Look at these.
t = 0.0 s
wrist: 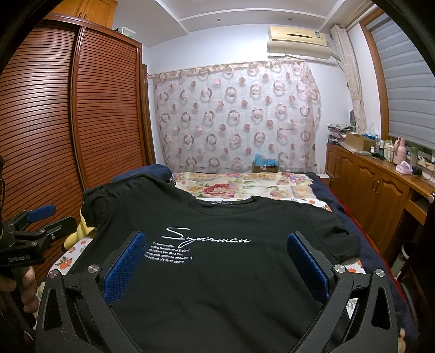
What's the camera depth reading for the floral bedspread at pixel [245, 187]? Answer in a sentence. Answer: It's roughly 1.32 m from the lens.
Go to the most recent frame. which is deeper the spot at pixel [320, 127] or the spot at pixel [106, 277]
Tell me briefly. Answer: the spot at pixel [320, 127]
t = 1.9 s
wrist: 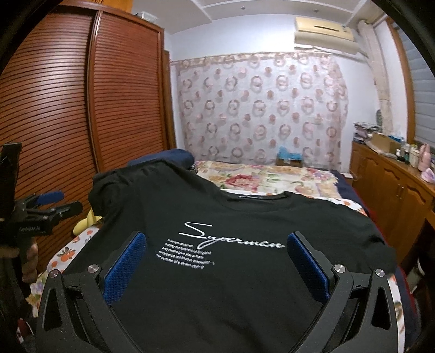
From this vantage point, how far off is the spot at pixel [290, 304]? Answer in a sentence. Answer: I'd say 0.17 m.
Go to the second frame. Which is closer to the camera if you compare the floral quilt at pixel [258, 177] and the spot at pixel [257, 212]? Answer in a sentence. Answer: The spot at pixel [257, 212] is nearer the lens.
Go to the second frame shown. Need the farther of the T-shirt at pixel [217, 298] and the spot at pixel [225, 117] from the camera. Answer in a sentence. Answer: The spot at pixel [225, 117] is further.
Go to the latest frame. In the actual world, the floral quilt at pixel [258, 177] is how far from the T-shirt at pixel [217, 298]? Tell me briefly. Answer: Straight line: 1.17 m.
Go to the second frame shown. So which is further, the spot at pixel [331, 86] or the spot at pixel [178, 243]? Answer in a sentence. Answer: The farther one is the spot at pixel [331, 86].
